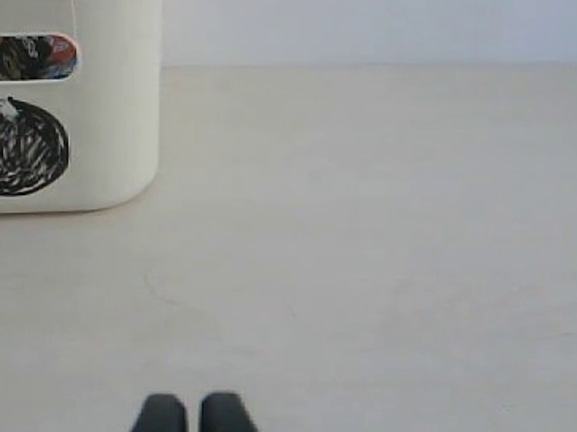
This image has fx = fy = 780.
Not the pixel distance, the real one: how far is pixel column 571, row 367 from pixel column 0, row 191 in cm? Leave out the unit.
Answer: 32.3
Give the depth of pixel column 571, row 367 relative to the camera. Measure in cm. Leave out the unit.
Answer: 39.2
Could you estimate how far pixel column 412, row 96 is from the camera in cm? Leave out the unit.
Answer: 64.1
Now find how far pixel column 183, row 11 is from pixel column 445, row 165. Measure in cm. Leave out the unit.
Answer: 25.2
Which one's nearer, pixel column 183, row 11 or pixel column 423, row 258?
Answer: pixel column 423, row 258
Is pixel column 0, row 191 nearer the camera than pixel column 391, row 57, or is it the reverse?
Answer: pixel column 0, row 191
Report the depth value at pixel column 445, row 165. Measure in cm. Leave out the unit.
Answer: 54.9
